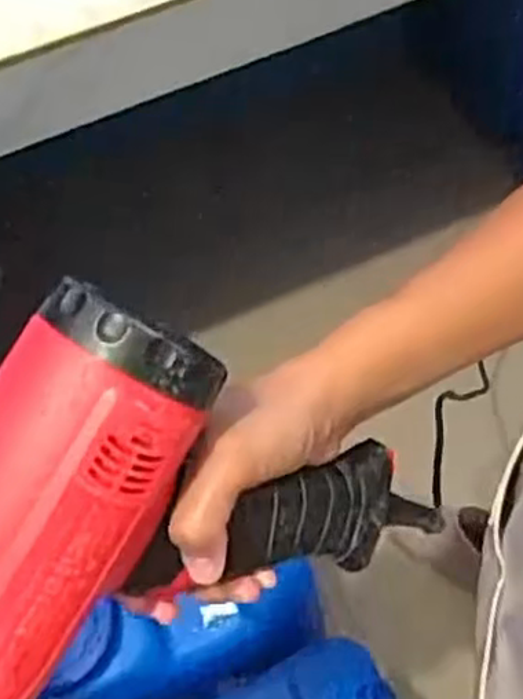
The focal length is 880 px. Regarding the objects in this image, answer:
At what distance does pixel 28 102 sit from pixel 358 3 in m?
0.305

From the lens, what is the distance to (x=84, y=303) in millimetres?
300

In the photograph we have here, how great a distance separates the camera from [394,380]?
1.287ft

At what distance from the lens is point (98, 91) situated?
72.0 cm

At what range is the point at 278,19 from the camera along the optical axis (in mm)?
737

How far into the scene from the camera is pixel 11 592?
0.296 meters

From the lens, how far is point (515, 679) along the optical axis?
0.471 metres

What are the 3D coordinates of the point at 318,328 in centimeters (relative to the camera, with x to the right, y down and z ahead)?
(10.5, -4.3, 160.6)

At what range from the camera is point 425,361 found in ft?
1.310

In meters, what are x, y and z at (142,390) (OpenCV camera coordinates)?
(-0.039, 0.012, 0.298)

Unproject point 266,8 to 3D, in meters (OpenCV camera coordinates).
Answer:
(0.004, -0.290, 0.718)

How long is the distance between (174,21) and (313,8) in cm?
13.4

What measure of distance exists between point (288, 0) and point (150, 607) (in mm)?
537

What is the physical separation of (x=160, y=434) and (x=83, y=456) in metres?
0.026

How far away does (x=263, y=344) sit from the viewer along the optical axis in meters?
1.556

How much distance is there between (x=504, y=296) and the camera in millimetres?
401
